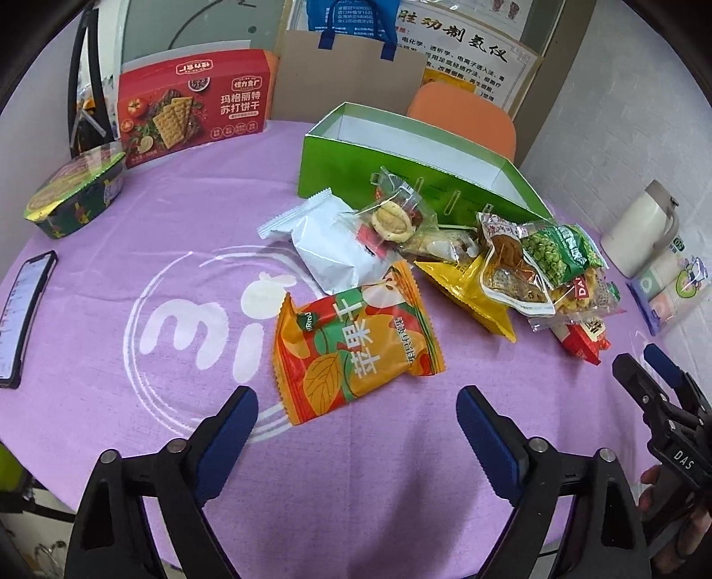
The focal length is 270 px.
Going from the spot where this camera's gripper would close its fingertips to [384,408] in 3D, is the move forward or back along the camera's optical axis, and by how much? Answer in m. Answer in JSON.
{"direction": "forward", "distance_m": 0.022}

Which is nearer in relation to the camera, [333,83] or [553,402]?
[553,402]

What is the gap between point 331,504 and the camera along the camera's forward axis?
0.115 m

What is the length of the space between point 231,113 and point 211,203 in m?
0.205

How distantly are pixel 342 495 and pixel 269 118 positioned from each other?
91.0 centimetres

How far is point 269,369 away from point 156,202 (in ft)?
0.744

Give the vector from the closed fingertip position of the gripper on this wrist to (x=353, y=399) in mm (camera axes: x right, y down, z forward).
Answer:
(-2, 12, 15)

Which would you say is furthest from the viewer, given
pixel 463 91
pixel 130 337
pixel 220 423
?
pixel 463 91

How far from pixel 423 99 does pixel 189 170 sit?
63.2 centimetres

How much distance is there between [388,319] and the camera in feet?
0.492

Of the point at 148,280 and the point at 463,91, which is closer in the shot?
the point at 148,280

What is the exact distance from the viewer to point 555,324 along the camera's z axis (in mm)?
174

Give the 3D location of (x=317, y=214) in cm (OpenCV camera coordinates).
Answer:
(-2.9, -7.0, 18.5)

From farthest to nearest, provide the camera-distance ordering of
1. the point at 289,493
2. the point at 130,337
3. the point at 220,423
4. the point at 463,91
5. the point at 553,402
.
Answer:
the point at 463,91 → the point at 553,402 → the point at 130,337 → the point at 289,493 → the point at 220,423

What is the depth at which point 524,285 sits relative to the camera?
0.171 metres

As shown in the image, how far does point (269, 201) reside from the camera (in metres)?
0.243

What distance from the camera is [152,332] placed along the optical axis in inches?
5.61

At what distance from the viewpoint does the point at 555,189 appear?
0.750m

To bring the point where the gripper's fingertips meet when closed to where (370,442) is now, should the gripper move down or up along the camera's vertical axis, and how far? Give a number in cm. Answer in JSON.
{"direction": "down", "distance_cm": 3.7}

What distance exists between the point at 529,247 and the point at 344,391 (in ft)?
0.608

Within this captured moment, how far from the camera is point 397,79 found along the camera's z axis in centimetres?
57.5

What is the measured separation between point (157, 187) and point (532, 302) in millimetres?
383

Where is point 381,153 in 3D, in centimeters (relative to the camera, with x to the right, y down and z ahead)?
(2.1, -13.8, 20.9)

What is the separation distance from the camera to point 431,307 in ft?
0.682

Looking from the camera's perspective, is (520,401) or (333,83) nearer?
(520,401)

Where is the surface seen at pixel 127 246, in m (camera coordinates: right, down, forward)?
(-0.204, -0.059, 0.175)

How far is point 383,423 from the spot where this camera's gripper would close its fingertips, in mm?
36
